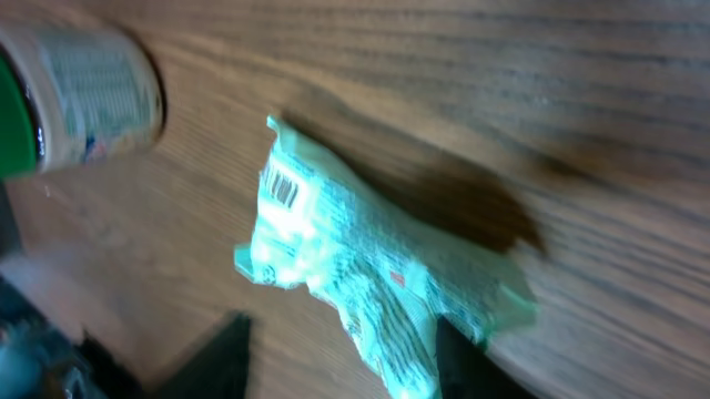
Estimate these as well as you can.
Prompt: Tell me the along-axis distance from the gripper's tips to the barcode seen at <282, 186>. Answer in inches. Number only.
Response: 2.0

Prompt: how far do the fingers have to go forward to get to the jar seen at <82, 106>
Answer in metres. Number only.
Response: 0.093

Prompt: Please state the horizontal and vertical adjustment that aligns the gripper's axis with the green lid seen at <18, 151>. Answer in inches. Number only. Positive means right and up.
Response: (-5.6, 1.0)

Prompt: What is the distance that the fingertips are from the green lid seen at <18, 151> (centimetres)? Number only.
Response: 16.1

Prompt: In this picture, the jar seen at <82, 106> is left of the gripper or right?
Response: left

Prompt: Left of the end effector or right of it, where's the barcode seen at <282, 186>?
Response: left

